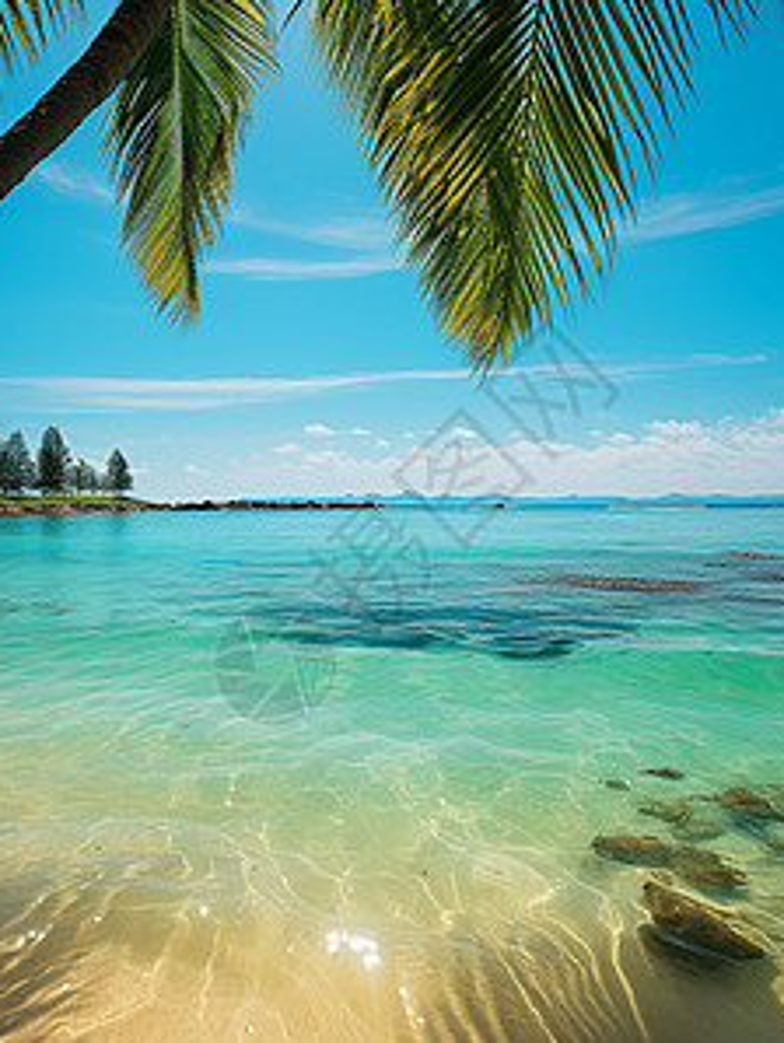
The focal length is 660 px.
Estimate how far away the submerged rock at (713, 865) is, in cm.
297.8
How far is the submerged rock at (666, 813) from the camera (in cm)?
362.3
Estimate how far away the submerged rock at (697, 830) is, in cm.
340.1
